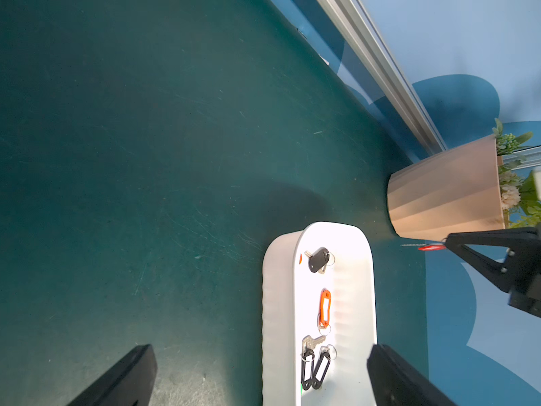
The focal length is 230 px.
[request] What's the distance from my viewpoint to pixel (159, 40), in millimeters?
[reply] 212 mm
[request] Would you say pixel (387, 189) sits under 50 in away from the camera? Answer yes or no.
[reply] Yes
